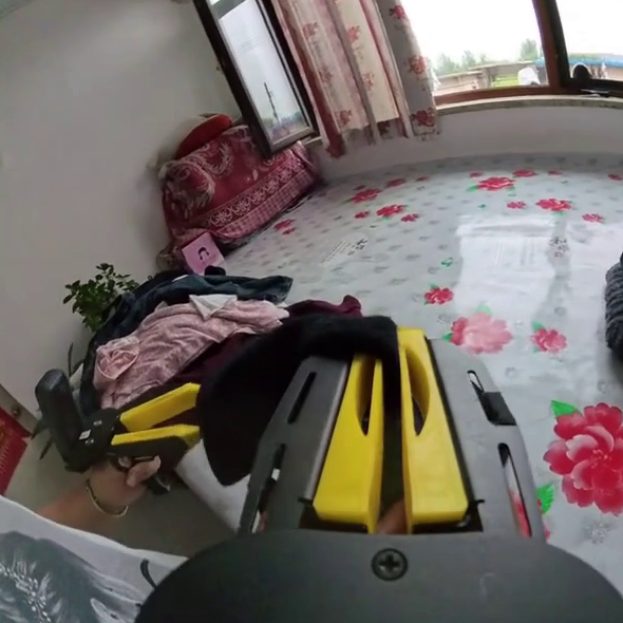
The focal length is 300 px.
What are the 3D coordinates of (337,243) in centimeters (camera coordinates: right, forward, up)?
(11.9, 143.8, 33.2)

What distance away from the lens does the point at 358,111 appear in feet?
6.10

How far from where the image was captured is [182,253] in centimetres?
184.7

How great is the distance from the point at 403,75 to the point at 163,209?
1.91 meters

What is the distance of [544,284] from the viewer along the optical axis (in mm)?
684

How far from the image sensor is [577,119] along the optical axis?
3.439ft

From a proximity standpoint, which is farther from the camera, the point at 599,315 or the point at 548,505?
the point at 599,315

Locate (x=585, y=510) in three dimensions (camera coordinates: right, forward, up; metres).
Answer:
(0.430, 0.274, -0.328)

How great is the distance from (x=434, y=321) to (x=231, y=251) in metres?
1.65

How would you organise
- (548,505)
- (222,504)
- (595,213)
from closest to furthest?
(548,505) < (222,504) < (595,213)

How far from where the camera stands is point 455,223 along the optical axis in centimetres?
114.1

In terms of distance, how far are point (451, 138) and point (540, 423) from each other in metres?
1.87

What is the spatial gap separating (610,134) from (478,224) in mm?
1210

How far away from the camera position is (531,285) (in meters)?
0.70

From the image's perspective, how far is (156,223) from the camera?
2.13 metres

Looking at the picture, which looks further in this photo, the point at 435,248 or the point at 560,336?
the point at 435,248

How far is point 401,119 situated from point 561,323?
170.9cm

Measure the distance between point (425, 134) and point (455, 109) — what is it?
266 mm

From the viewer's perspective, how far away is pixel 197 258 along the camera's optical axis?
188.8cm

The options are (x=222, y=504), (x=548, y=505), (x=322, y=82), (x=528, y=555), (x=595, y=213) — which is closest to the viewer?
(x=528, y=555)

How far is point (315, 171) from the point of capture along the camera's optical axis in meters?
2.37

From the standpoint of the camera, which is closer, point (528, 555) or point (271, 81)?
point (528, 555)

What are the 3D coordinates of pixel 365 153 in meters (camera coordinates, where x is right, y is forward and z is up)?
(0.361, 2.058, 1.192)
